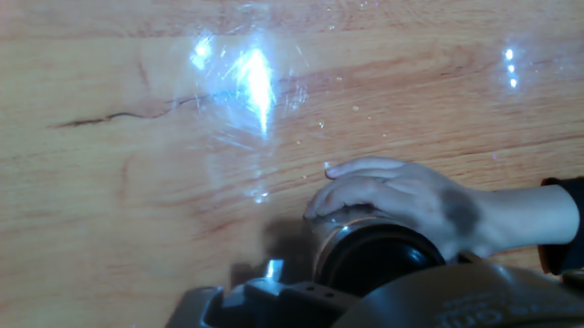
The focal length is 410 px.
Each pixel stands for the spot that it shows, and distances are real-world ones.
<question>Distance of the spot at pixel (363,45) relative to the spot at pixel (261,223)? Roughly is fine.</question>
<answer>Around 15 cm, point to point.</answer>
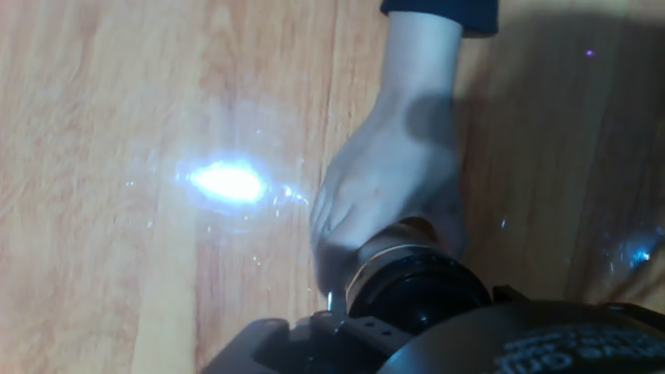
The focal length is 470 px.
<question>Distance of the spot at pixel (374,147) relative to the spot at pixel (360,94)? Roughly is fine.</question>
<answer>Around 5 cm, point to point.</answer>
